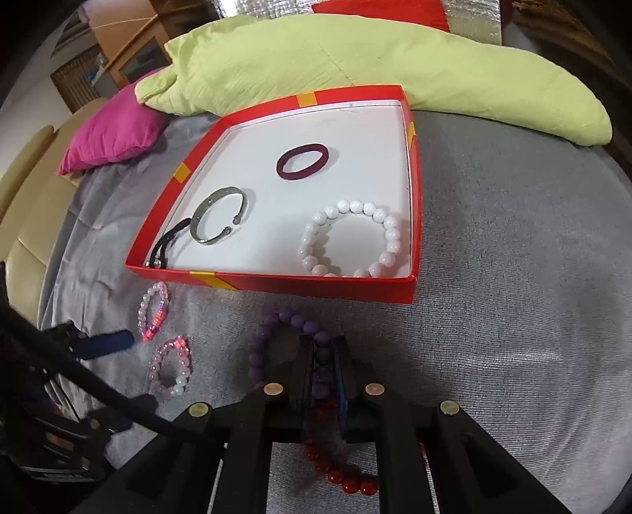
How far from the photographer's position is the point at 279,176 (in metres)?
0.210

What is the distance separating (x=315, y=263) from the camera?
151mm

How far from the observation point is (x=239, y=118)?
0.294 metres

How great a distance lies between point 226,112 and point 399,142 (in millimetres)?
300

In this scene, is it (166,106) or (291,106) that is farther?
(166,106)

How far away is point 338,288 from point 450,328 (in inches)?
2.63

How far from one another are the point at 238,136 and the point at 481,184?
0.312 metres

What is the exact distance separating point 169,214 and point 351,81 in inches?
11.25

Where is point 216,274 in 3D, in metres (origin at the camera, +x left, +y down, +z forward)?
(0.066, -0.002, 0.144)

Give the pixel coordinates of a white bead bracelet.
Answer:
[351, 237]

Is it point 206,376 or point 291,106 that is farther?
point 291,106

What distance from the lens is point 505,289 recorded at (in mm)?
119

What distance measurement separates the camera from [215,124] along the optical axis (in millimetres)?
287

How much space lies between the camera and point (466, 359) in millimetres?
108

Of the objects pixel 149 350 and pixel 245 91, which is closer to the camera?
pixel 149 350

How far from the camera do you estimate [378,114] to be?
23.0cm

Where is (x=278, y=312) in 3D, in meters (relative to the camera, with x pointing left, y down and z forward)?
(0.026, 0.021, 0.148)

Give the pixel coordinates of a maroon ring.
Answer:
(301, 162)

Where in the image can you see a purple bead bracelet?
[284,336]

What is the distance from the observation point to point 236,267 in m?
0.176

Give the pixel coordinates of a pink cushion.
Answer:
(110, 131)

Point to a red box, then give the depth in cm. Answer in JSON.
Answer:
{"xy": [316, 283], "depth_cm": 12.7}

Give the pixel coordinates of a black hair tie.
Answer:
(163, 251)
